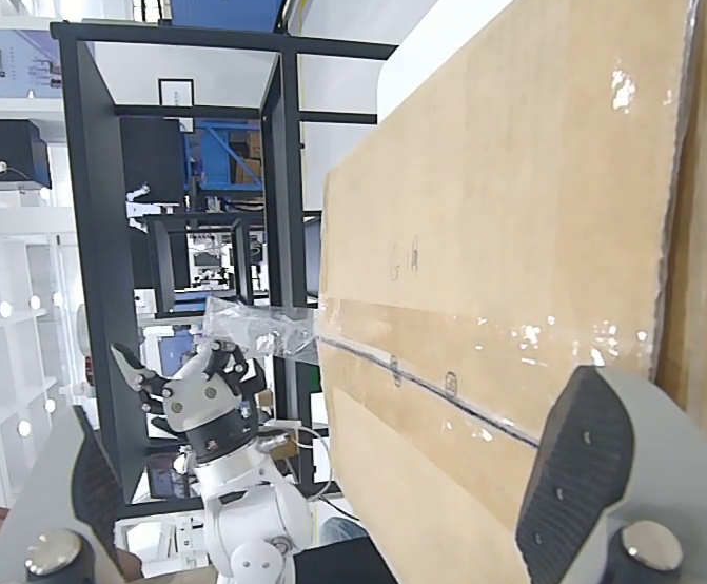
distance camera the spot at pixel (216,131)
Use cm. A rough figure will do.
The depth is 355 cm.
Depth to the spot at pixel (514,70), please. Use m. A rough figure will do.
Somewhere near 0.14 m.
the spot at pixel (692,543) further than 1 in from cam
yep
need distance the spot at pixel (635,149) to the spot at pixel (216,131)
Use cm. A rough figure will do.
About 373 cm.
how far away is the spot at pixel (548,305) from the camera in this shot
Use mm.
130 mm from the camera.
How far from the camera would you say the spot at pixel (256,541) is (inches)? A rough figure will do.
19 in, roughly.
